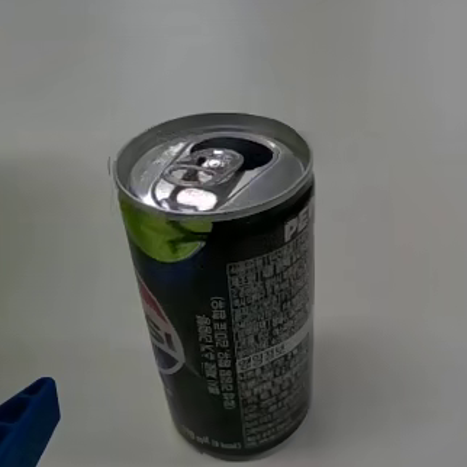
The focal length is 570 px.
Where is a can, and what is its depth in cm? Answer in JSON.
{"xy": [222, 296], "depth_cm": 14.9}
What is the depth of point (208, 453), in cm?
19.4
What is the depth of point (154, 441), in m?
0.20
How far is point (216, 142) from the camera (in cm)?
16.2
